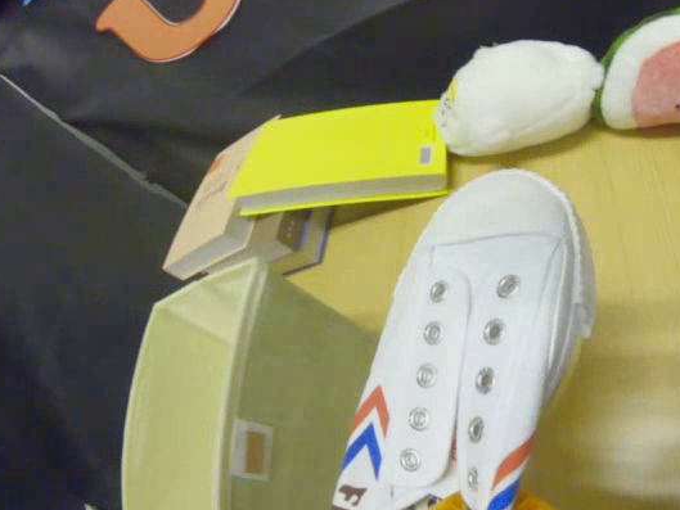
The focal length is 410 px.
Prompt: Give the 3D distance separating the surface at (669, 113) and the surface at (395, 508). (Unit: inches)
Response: 16.9 in.

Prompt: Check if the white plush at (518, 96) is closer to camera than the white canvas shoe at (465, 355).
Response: No.

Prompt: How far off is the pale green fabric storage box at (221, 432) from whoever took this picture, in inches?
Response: 9.0 in.

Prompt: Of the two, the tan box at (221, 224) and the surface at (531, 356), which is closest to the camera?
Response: The surface at (531, 356).

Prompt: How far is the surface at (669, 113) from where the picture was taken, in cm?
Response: 28.7 cm.

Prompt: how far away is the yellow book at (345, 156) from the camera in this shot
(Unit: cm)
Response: 48.7 cm.

